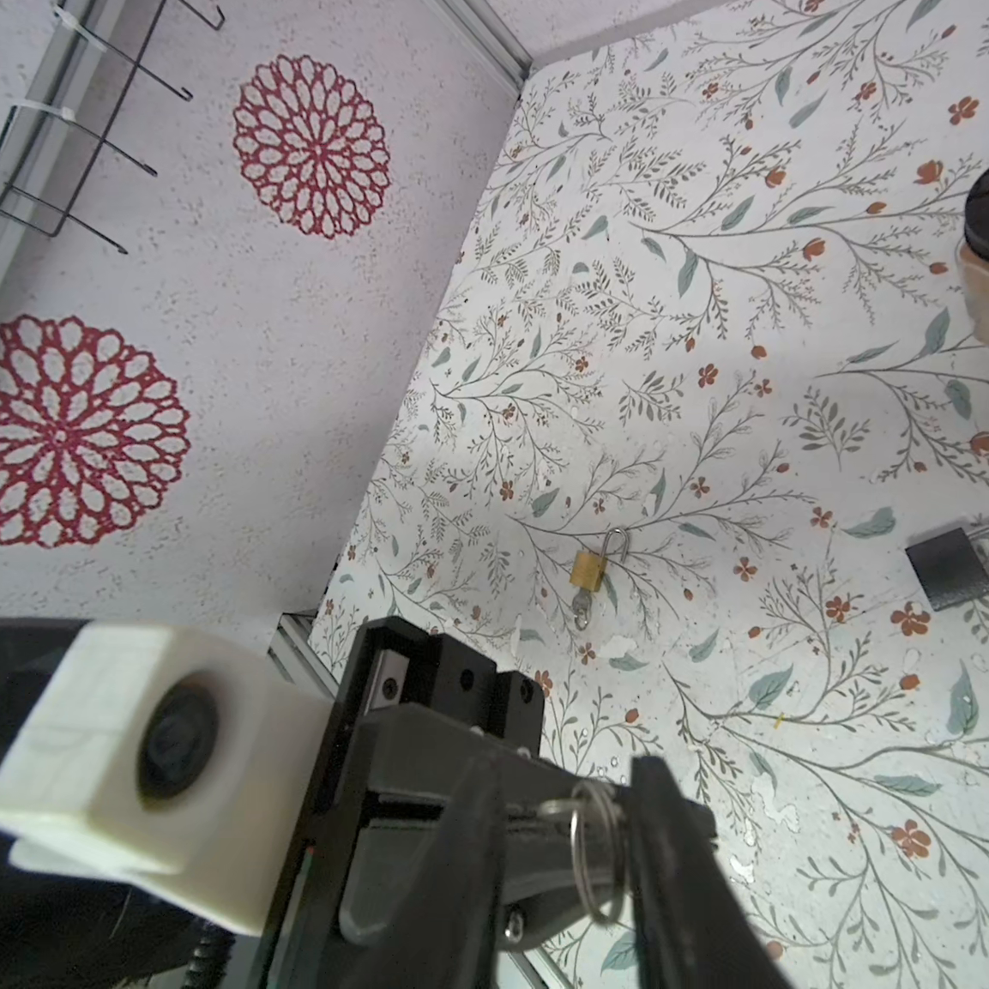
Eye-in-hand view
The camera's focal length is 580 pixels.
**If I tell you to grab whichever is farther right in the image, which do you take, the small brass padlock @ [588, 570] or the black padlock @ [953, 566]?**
The black padlock.

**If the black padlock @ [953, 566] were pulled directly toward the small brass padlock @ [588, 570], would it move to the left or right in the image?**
Left.

